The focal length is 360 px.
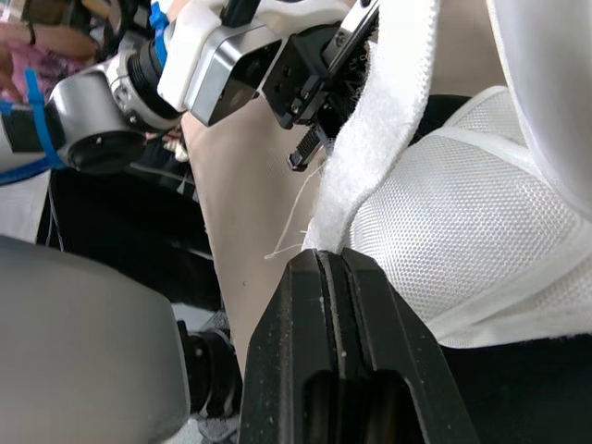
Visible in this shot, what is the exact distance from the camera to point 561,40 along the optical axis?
0.315 feet

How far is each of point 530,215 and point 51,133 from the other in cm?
31.3

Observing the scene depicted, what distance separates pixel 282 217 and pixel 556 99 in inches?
7.45

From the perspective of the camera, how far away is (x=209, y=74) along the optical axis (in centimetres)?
15.8

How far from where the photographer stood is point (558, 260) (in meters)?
0.099

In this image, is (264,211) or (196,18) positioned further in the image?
(264,211)

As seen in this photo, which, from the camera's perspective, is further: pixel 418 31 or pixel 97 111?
pixel 97 111

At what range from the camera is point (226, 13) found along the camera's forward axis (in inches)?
6.14

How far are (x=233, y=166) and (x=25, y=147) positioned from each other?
6.17 inches

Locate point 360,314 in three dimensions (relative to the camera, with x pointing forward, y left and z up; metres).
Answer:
(0.065, -0.011, -0.016)

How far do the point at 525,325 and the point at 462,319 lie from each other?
1.9 cm

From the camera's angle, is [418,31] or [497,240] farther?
[497,240]

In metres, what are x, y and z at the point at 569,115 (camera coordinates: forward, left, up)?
(0.093, -0.071, 0.029)

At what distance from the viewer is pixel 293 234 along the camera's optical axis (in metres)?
0.251

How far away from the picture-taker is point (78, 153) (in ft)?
0.886

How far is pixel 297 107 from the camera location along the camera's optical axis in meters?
0.190

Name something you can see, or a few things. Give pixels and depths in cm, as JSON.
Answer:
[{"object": "fuzzy strap", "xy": [369, 176], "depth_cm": 8.1}]

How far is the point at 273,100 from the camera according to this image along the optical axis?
0.645 ft
